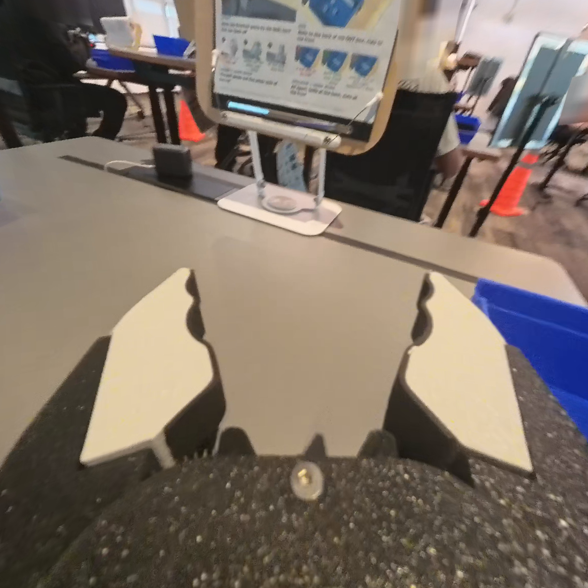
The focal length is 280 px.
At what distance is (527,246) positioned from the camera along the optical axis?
220.5 cm

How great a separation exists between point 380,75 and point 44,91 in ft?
8.242

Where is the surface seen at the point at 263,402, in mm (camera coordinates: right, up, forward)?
(-27, -101, 267)

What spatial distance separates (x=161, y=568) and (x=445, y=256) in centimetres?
56.2

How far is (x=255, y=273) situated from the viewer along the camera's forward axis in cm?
41.4

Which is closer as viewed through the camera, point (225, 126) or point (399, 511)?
point (399, 511)

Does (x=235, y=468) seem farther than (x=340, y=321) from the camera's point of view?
No

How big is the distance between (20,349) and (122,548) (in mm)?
345

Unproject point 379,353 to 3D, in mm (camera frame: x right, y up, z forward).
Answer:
(101, -68, 321)

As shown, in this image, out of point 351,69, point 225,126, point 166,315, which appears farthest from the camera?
point 225,126

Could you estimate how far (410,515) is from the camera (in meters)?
0.045

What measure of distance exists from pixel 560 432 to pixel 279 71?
0.526 m

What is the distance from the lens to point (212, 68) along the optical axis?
46.1cm

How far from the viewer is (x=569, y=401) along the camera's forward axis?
29.1cm

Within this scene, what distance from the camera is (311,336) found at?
33.3 cm

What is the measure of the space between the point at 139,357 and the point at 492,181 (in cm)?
446.3

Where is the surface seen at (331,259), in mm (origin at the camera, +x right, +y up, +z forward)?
(64, 58, 460)

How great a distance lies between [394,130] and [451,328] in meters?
1.202

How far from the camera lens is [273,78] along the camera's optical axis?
43.0 centimetres

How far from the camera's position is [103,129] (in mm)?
2323

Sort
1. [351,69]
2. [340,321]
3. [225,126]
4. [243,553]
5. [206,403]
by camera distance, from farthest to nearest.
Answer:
[225,126] > [351,69] > [340,321] > [206,403] > [243,553]

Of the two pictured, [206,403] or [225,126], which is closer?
[206,403]

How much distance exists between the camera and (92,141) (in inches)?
31.24
